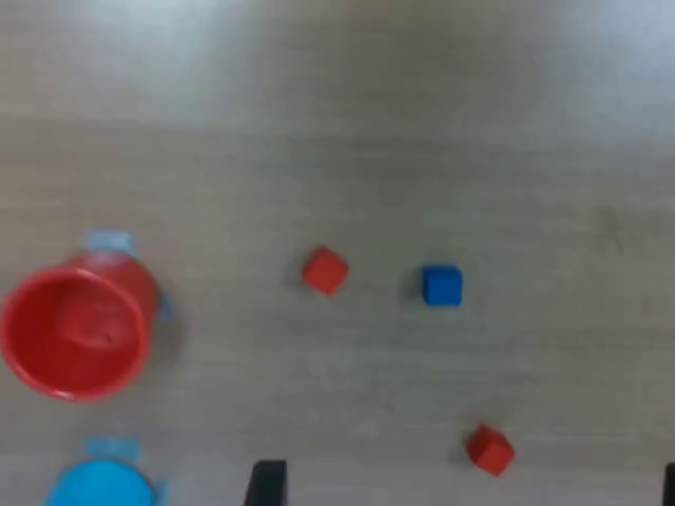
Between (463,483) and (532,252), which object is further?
(463,483)

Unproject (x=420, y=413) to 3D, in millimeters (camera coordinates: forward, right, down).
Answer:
(539, 70, 133)

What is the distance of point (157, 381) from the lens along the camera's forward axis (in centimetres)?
51.5

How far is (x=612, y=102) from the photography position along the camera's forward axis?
1.575 feet

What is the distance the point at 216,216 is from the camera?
1.581 ft

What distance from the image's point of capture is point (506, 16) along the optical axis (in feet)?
1.505

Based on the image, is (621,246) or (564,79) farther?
(621,246)

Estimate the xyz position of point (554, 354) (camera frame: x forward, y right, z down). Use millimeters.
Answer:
(533, 179, 82)

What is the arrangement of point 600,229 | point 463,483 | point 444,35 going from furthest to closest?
point 463,483 > point 600,229 > point 444,35

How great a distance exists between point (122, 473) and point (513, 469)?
12.80 inches

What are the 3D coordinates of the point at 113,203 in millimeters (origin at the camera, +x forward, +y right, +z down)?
(474, -163, -37)

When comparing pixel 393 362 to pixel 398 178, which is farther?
pixel 393 362

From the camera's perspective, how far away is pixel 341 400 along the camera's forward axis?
531 millimetres

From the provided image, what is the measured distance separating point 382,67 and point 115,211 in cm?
22.0

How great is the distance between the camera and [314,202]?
1.589 feet

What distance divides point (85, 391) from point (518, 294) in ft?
1.080

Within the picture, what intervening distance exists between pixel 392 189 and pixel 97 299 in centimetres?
23.7

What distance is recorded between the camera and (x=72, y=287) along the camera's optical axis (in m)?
0.483

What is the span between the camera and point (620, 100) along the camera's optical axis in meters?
0.480

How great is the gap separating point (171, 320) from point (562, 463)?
354 millimetres

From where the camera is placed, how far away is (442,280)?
481mm

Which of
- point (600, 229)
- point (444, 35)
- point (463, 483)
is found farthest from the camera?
point (463, 483)

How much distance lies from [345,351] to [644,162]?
272mm
